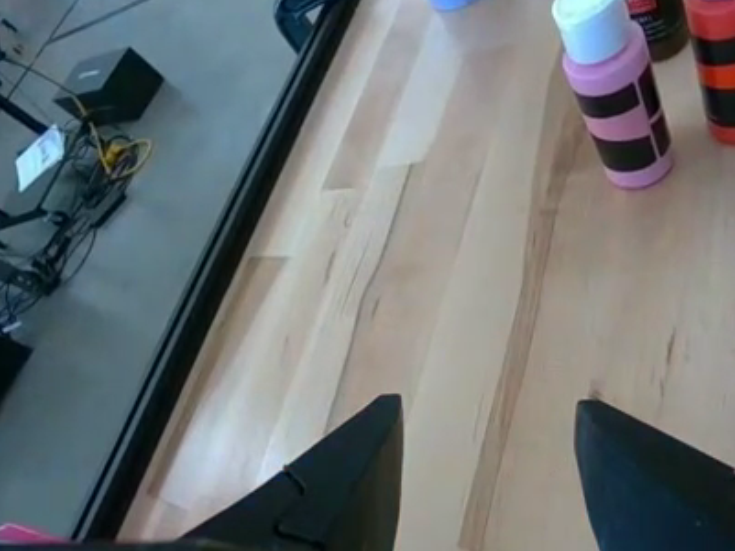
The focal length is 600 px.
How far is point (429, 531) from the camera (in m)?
0.262
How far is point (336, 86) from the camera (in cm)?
47.9
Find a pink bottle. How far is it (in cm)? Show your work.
Pixel: (603, 39)
Endpoints: (575, 93), (652, 74)
Apparent size = sqrt((652 - 575)^2 + (93 - 74)^2) = 79 px
Physical size: about 3.1 cm
Depth = focal length * physical size / apparent size = 600 * 3.1 / 79 = 23.5 cm
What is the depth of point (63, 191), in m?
2.828
